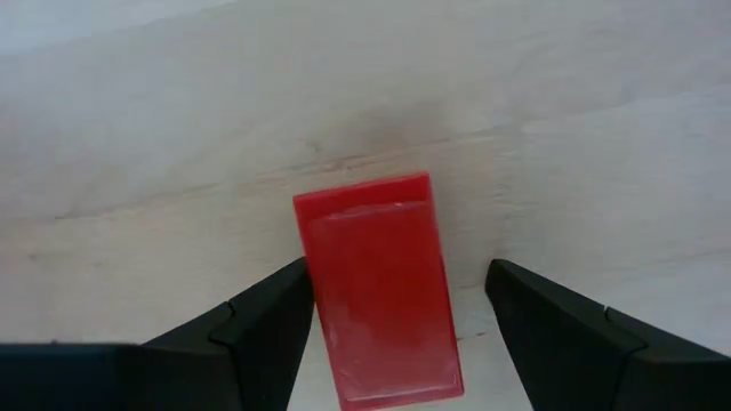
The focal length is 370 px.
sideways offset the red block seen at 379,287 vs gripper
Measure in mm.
8 millimetres left.
